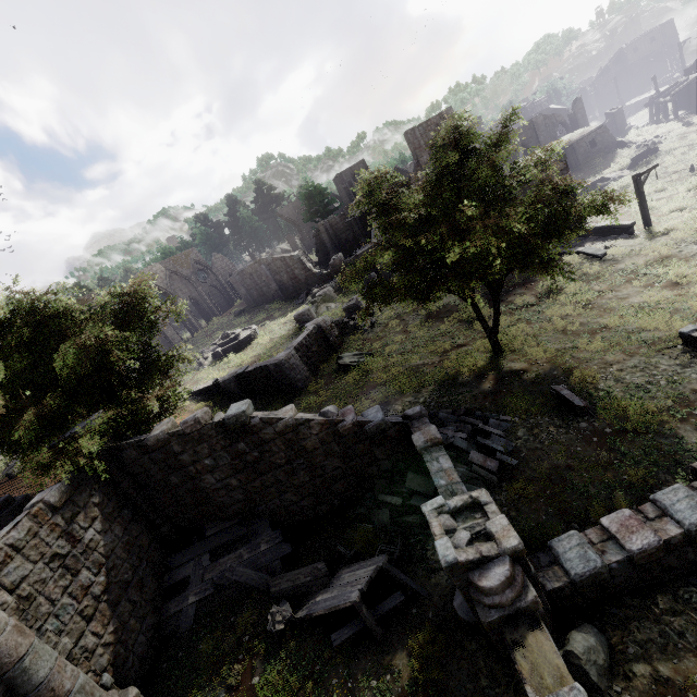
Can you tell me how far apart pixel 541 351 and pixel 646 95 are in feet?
226

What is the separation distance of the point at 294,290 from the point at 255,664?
123ft

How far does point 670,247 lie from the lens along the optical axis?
16.9 metres

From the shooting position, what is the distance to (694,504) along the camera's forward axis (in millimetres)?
6613

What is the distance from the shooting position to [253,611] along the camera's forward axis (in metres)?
9.49

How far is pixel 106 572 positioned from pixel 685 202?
34.1m

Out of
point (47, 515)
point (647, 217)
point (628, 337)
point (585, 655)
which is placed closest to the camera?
point (585, 655)

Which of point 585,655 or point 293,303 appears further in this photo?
point 293,303

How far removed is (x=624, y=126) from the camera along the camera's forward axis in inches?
1729

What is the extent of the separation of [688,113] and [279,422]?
182 ft

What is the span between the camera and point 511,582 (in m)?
5.71

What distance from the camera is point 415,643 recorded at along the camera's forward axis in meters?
7.36

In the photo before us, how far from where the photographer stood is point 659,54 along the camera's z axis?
207ft

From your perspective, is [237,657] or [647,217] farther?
[647,217]

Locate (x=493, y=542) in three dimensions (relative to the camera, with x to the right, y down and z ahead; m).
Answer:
(2.53, 3.39, 6.07)

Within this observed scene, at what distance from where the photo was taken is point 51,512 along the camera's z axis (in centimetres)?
868

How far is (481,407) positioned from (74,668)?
13180 millimetres

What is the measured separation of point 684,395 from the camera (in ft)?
33.9

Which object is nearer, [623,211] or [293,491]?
[293,491]

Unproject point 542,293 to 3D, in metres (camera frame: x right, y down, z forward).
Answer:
(10.64, -3.01, 19.08)

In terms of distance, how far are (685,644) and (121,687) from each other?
11775 mm

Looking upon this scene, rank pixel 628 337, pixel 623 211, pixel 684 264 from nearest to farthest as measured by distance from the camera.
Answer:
pixel 628 337 < pixel 684 264 < pixel 623 211

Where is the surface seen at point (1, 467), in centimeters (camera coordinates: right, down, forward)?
(-2748, 945, 2761)
